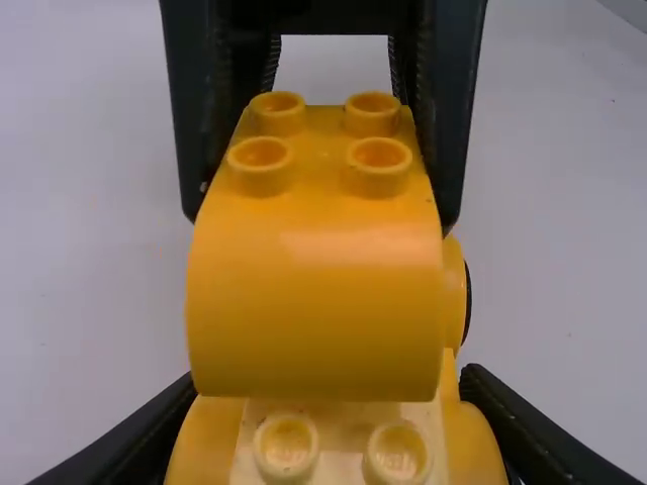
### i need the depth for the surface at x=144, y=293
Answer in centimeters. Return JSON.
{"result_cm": 12.2}

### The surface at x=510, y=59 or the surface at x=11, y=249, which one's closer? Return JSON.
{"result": "surface at x=11, y=249"}

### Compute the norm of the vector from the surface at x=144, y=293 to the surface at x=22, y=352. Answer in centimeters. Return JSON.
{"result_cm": 3.4}

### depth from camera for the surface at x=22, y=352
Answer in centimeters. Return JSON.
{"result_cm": 10.8}

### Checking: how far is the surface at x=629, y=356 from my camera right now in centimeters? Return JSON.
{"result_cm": 11.3}

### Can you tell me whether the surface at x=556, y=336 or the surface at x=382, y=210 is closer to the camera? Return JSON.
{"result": "surface at x=382, y=210"}

